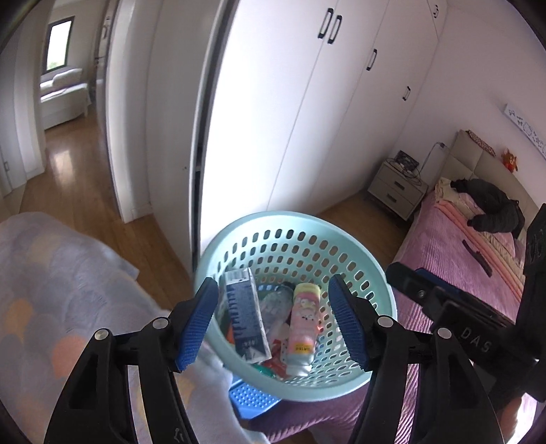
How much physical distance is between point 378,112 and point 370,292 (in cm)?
126.8

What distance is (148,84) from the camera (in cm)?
67.8

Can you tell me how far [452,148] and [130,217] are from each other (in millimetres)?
2542

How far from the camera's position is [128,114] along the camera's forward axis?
28.51 inches

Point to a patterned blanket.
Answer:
[49,295]

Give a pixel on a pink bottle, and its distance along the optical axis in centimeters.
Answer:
(301, 331), 32.0 centimeters

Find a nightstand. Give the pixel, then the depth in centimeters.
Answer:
[397, 190], 169.9 centimeters

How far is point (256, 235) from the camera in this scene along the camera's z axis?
12.78 inches

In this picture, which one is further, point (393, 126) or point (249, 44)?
point (393, 126)

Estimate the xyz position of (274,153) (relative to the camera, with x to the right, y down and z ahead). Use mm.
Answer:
(7, -242, 741)

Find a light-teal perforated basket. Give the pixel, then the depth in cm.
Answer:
(344, 236), 33.3 cm

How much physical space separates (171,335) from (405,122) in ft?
7.688

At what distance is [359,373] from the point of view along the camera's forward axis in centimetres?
17.5

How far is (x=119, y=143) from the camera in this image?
2.539 feet

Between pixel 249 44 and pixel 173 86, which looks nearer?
pixel 249 44

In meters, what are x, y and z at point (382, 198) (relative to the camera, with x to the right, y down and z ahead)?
(1.019, -0.218, 1.828)

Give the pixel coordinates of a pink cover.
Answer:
(460, 260)

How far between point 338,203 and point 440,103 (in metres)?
1.479

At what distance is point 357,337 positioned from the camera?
7.2 cm

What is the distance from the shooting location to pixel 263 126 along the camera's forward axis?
60.4cm

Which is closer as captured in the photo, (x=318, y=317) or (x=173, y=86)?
(x=318, y=317)

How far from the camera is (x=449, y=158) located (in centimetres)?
137.6
